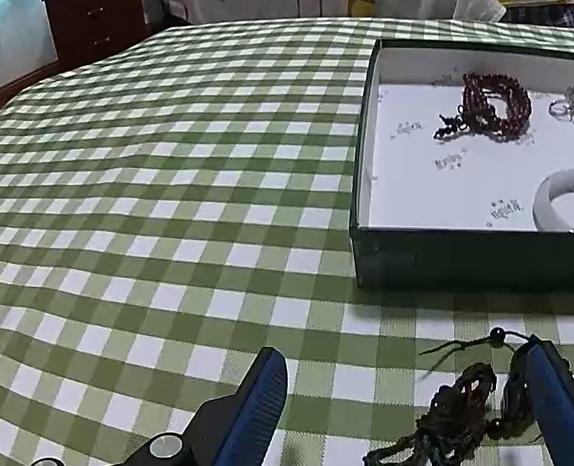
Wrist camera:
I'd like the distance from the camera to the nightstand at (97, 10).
Somewhere near 174.1 cm.

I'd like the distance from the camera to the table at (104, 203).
Somewhere near 25.9 cm.

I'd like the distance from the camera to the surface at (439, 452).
Somewhere near 12.4 cm.

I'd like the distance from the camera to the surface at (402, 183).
Somewhere near 23.0 cm.

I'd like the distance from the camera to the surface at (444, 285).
Somewhere near 17.2 cm.

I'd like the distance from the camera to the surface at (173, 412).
Somewhere near 15.5 cm.

